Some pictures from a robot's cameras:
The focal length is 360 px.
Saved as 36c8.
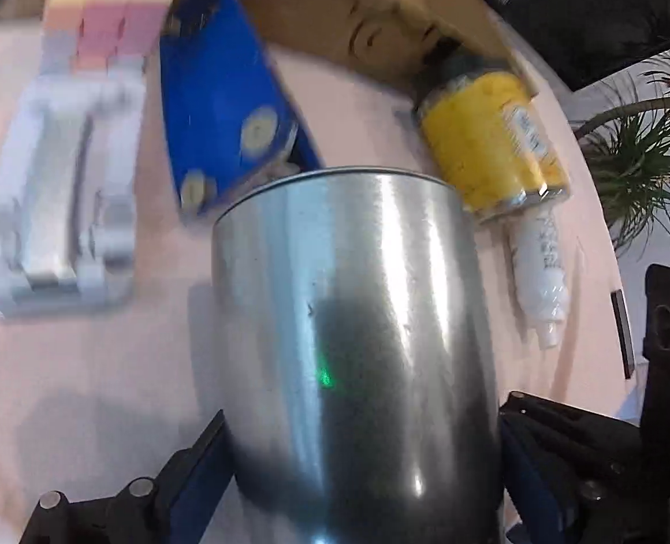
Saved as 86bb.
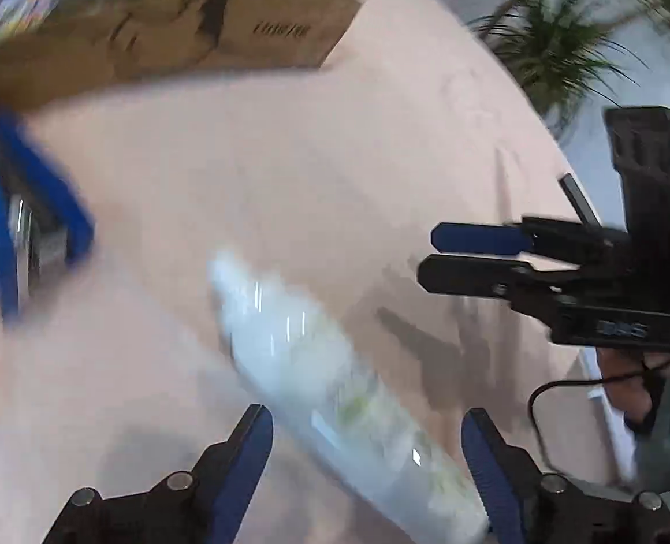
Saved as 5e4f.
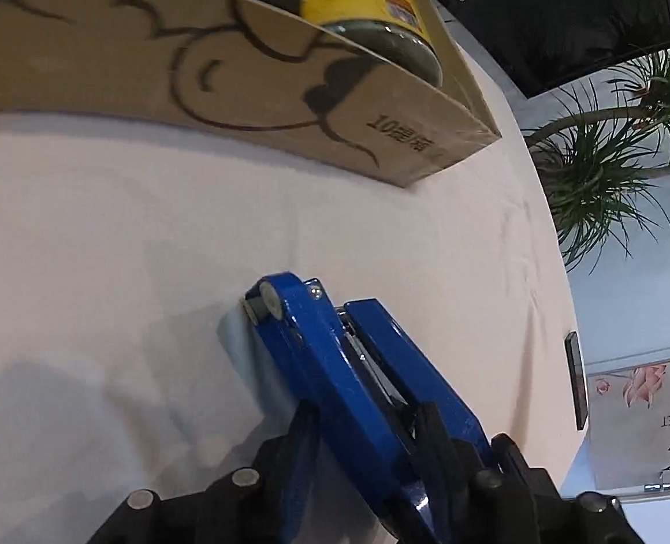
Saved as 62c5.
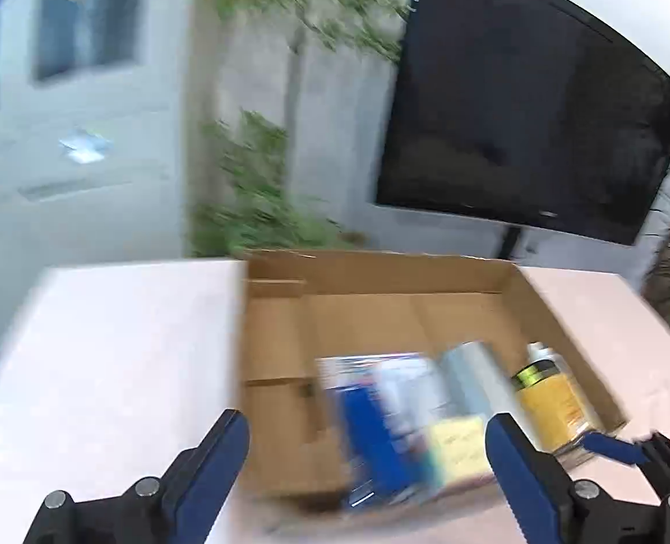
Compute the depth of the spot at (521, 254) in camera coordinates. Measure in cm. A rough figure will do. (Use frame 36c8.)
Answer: 24 cm or so.
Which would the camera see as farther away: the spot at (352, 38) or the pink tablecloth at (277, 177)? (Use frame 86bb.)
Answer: The spot at (352, 38) is further away.
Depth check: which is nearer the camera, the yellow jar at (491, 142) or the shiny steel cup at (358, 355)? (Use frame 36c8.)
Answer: The shiny steel cup is the nearer one.
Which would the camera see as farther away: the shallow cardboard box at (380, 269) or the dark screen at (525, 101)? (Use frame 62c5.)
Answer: I'd go with the dark screen.
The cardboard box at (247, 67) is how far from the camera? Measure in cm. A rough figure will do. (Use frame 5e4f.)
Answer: Roughly 11 cm from the viewpoint.
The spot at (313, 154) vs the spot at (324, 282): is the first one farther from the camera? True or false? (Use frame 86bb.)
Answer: True.
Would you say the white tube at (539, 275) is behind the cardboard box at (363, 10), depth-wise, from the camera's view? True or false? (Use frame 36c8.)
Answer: True.
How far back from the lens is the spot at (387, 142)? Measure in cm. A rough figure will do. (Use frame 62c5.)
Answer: 83 cm.
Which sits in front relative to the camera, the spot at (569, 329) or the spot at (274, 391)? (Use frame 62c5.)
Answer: It looks like the spot at (274, 391) is nearer.
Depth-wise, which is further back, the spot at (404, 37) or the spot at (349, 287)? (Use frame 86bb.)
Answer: I'd go with the spot at (404, 37).
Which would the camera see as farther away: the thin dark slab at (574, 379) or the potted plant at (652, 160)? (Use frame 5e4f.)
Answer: That's the potted plant.
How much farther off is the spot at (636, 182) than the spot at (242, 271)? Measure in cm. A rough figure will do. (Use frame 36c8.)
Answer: by 81 cm
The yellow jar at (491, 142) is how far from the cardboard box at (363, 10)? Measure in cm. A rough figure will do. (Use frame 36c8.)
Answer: Straight line: 11 cm.
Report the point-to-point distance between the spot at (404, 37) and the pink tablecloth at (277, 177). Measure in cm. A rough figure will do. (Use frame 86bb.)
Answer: roughly 36 cm
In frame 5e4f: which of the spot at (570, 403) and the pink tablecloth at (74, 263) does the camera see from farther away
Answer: My answer is the spot at (570, 403).
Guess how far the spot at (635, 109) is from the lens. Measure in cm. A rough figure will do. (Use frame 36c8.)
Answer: Roughly 88 cm.
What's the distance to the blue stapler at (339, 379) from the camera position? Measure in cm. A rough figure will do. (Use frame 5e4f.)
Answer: Approximately 11 cm.
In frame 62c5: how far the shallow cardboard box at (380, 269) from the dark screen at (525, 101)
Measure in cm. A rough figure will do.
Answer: ~65 cm
